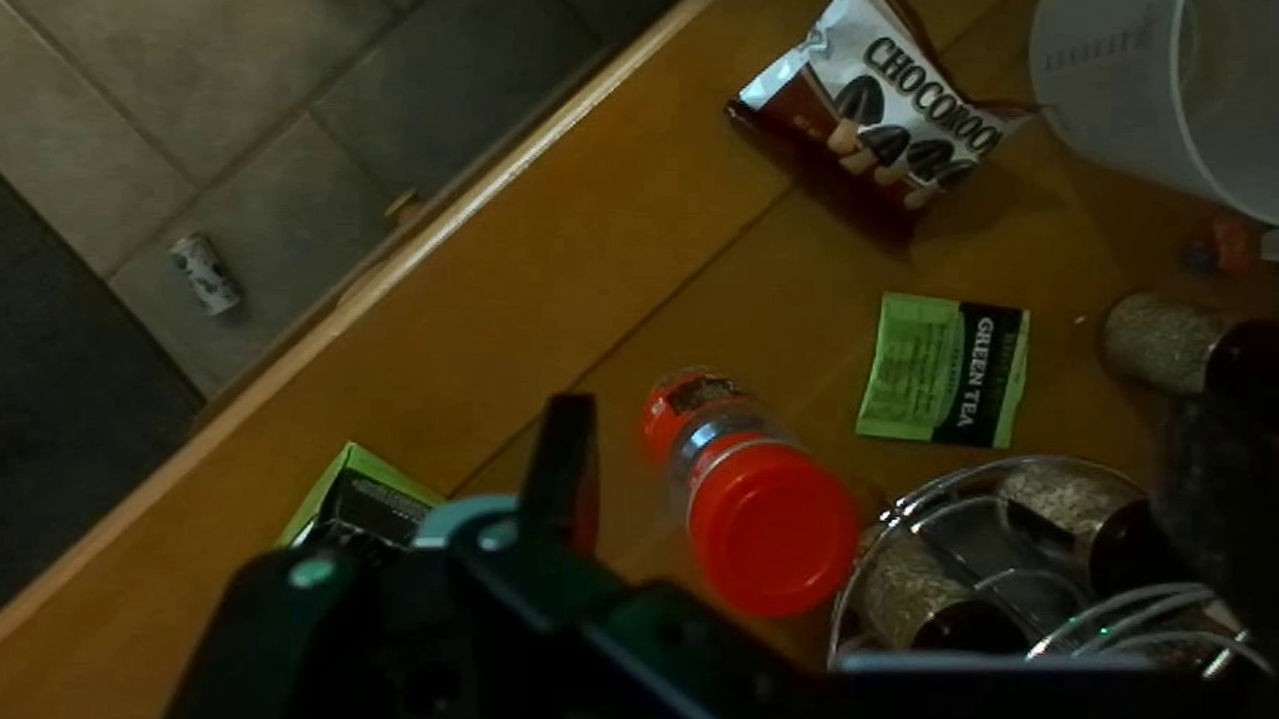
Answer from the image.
I'm about to grab the red-capped jar. How wide is it?
Close to 5.0cm.
Depth estimate for the red-capped jar, please.
Estimated at 33.2cm.
In this picture, how far from the camera is the snack packet near <858, 111>?
Close to 41.9cm.
